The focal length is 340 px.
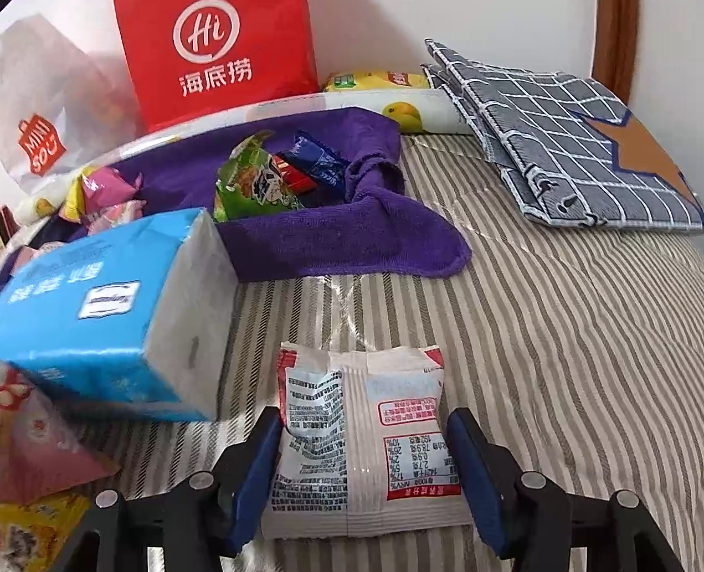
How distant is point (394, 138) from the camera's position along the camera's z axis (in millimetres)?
287

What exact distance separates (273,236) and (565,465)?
16.7 cm

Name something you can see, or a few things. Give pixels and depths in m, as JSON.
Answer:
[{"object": "white snack packet", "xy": [364, 441], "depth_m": 0.103}, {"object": "purple towel", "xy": [339, 241], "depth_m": 0.172}]

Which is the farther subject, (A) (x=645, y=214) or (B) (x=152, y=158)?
(B) (x=152, y=158)

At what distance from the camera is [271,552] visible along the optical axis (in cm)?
8.7

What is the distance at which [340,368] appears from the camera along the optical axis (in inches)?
4.92

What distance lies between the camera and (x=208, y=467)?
0.112 meters

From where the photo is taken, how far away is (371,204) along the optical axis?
16.5 cm

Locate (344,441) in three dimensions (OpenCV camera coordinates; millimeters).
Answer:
(-3, 50, 103)

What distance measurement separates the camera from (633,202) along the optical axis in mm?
195

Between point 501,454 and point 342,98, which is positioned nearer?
point 501,454

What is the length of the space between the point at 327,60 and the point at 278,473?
1.688 feet

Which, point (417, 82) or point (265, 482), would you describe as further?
point (417, 82)

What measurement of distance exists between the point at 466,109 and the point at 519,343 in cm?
25.9

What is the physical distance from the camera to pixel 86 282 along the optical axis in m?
0.109

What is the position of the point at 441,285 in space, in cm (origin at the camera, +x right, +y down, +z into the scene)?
(4.7, -0.1, 17.5)

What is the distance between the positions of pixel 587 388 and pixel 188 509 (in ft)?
0.520

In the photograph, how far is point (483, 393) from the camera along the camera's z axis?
0.128 metres
